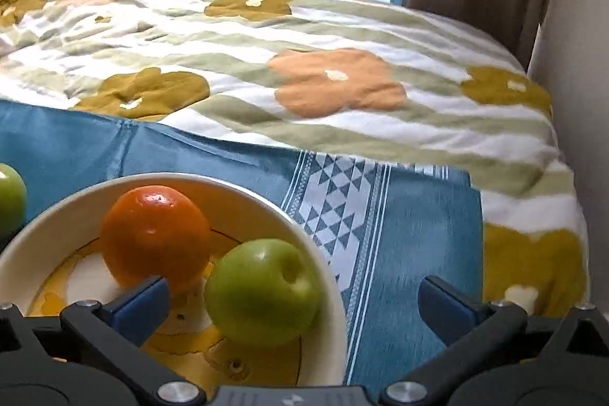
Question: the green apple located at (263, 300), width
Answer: 5.6 centimeters

